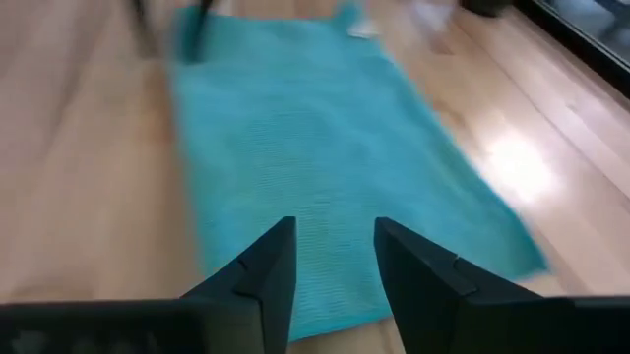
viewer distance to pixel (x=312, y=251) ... 177mm
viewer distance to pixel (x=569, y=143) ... 284mm
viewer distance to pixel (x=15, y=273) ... 148mm
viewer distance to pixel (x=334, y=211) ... 195mm
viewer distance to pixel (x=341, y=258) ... 177mm
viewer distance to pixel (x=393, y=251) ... 89mm
